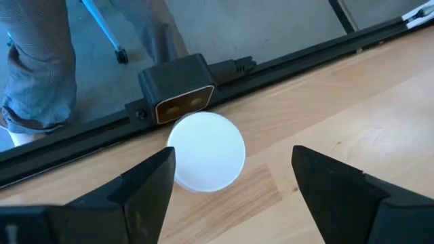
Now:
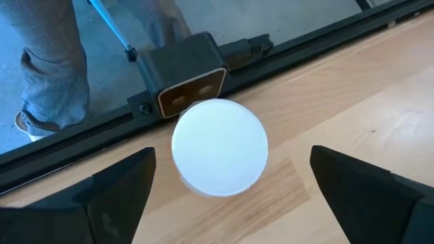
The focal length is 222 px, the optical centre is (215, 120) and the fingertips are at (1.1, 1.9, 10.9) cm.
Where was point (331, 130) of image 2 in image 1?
[302, 141]
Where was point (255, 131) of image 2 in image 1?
[236, 139]
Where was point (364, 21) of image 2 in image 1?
[335, 47]
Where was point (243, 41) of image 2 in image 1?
[230, 62]
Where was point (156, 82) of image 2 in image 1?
[155, 94]
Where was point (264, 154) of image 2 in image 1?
[242, 159]
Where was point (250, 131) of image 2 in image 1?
[231, 140]
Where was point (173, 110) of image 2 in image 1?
[167, 117]
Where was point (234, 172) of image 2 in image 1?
[217, 173]
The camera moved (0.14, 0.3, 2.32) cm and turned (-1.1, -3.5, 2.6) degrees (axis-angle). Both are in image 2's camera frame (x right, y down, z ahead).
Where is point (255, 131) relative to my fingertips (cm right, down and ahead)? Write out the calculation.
Same point in image 1: (236, 139)
Lens distortion: small
Corrected for the turn = (236, 139) rotated by (1.1, 3.5, -2.6) degrees = (250, 134)
Disparity in x = 250 - 255 = -5 px, too small to triangulate
Depth by eye ~ 10.8 cm
Right of the camera = (x - centre x) * depth / focal length = (255 - 215) * 10.8 / 222 = 1.9 cm
Down from the camera = (y - centre y) * depth / focal length = (131 - 120) * 10.8 / 222 = 0.5 cm
Offset = (right, down, depth) - fingertips = (1.9, 0.5, 10.8) - (1.1, 1.9, 10.9) = (0.8, -1.4, -0.1) cm
Is that point where the fingertips would close? maybe
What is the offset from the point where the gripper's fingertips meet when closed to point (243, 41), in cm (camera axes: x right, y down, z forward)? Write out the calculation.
Same point in image 1: (230, 62)
Lens distortion: small
Corrected for the turn = (230, 62) rotated by (1.1, 3.5, -2.6) degrees = (241, 56)
Disparity in y = 56 - 41 = 15 px
Pixels from centre = 56 - 120 = -64 px
Depth = (focal length * move down - pixels from centre * move ahead) / disparity = (222 * 0.3 - (-64) * 2.32) / 15 = (66.6 - (-148.48)) / 15 = 215.08 / 15 = 14.3 cm
Right of the camera = (x - centre x) * depth / focal length = (243 - 215) * 14.3 / 222 = 1.8 cm
Down from the camera = (y - centre y) * depth / focal length = (41 - 120) * 14.3 / 222 = -5.1 cm
Offset = (right, down, depth) - fingertips = (1.8, -5.1, 14.3) - (1.1, 1.9, 10.9) = (0.7, -7.0, 3.4) cm
Is that point where the fingertips would close? no
